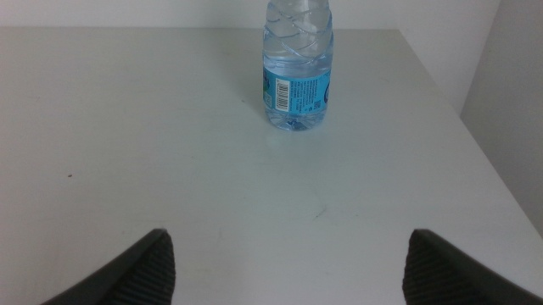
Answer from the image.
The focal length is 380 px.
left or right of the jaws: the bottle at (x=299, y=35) Relative to the gripper, the bottle at (x=299, y=35) is on the right.
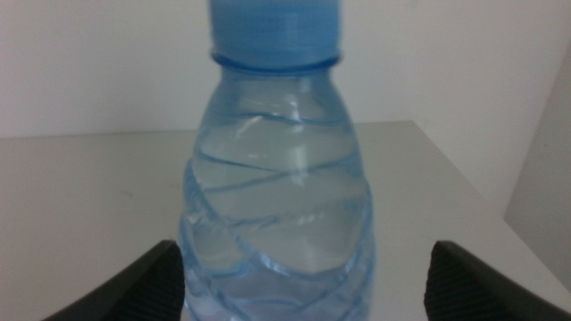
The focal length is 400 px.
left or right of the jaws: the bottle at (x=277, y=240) Relative to the gripper, the bottle at (x=277, y=240) is on the left.
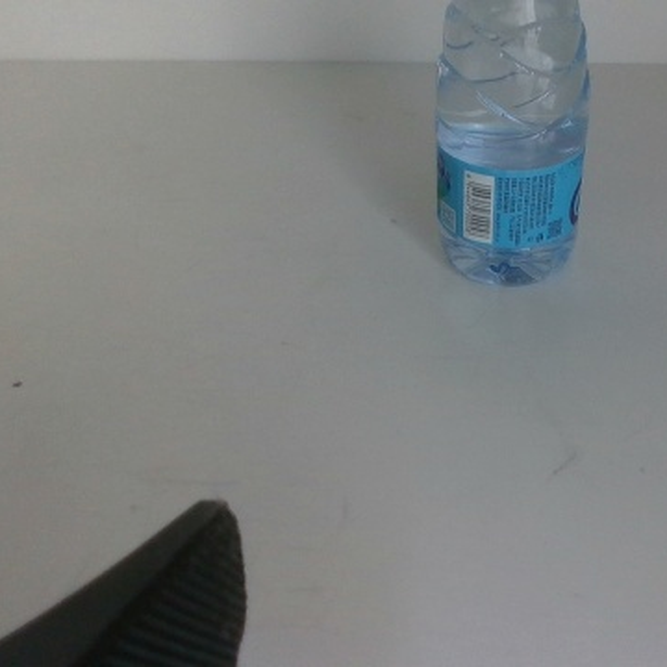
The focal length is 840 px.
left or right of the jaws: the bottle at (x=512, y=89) Relative to the gripper, the bottle at (x=512, y=89) is on the right.
